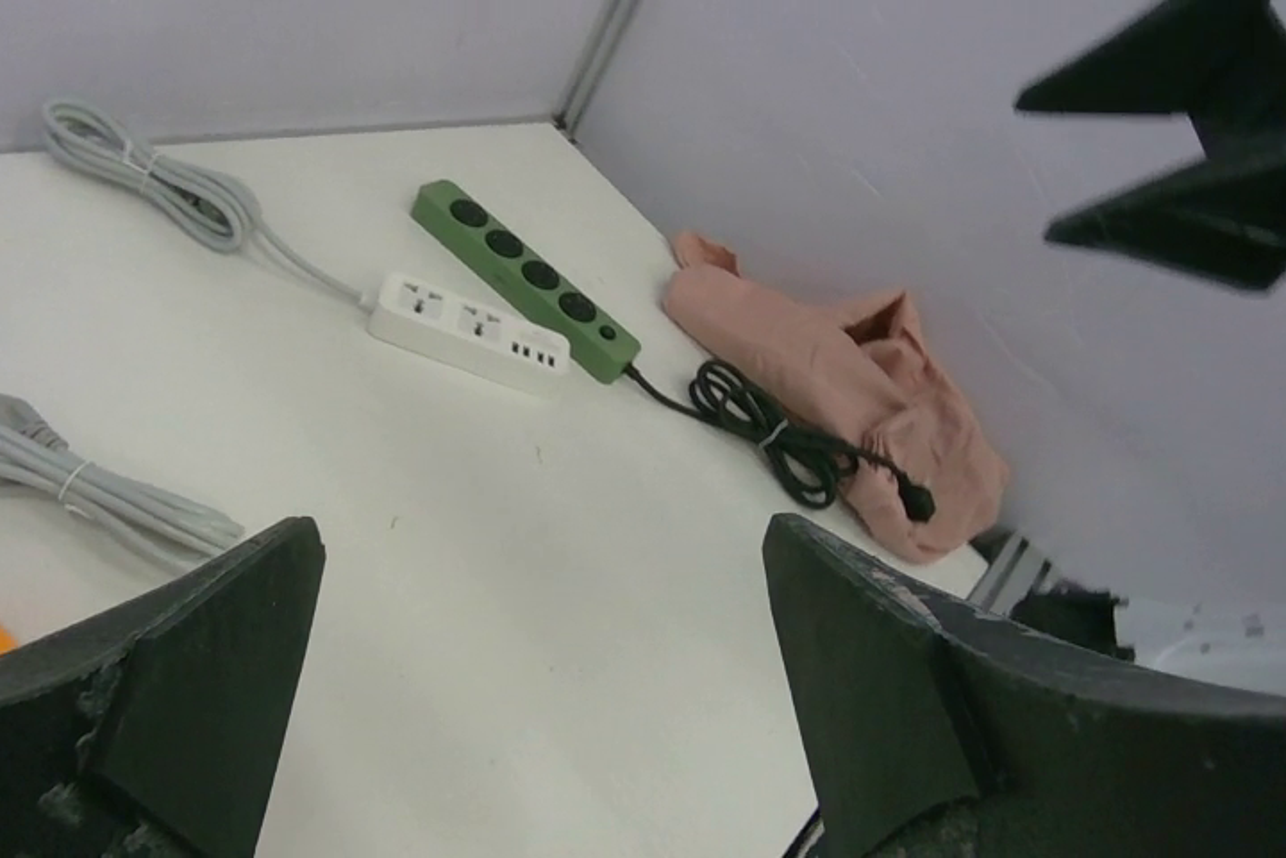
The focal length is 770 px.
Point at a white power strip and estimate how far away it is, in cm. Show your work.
Position in the image: (479, 338)
Edge pixels: (378, 301), (569, 371)
Span in the image = √((569 - 378)² + (371 - 301)²) = 203 px
Physical span ≈ 15.7 cm
Distance from the camera = focal length · physical span / span in the image = 770 · 15.7 / 203 = 59.6 cm
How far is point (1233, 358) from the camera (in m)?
0.644
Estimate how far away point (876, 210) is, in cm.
79.6
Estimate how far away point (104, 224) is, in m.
0.551
